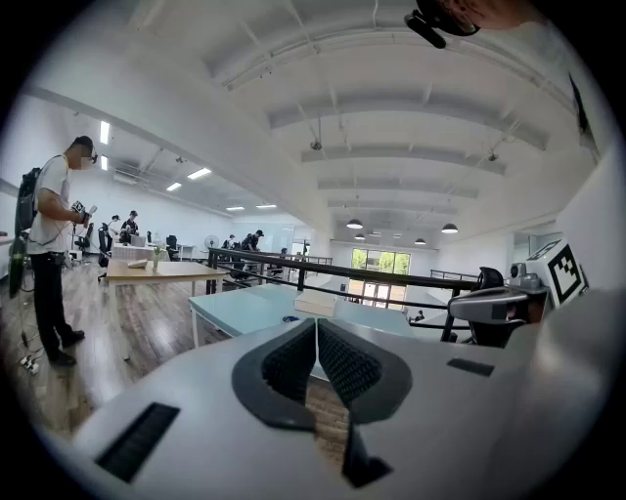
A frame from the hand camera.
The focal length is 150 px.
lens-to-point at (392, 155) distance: 290 cm
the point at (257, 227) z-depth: 554 cm
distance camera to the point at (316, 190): 513 cm
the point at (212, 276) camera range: 142 cm
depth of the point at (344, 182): 471 cm
